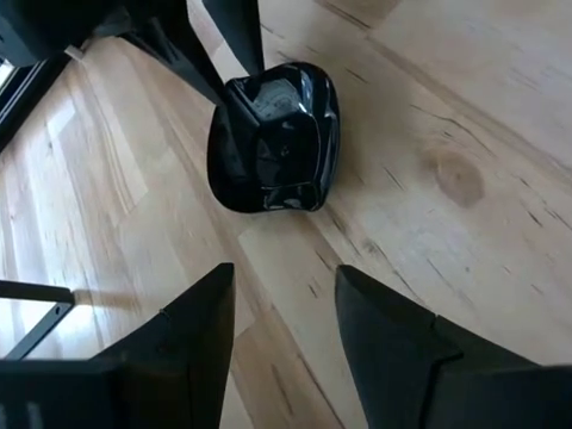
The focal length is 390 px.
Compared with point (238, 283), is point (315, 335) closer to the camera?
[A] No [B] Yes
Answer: B
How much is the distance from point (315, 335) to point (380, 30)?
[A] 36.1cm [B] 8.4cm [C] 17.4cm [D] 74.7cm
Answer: C
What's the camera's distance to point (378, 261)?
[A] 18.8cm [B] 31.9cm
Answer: A
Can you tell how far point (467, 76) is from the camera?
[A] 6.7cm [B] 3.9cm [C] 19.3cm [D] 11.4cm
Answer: C
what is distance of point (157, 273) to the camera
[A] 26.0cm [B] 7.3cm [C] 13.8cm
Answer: A
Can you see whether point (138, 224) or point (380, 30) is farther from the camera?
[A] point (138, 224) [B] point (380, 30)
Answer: A
